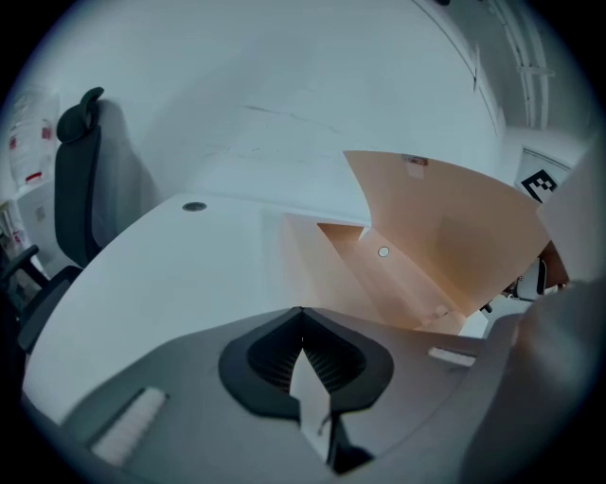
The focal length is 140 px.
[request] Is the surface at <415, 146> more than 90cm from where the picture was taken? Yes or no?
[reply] No
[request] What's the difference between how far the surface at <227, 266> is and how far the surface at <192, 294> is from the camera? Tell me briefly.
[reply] by 6.6cm
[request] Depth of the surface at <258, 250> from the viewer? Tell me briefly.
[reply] Looks like 28.0cm.
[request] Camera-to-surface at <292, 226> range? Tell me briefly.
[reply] Around 25.8cm.
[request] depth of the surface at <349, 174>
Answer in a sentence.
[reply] That's 52.6cm.
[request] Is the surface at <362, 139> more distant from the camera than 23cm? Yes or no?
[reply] Yes
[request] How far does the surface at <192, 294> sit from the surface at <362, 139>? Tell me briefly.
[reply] Approximately 66.8cm.
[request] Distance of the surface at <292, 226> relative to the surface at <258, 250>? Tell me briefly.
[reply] Approximately 8.7cm.
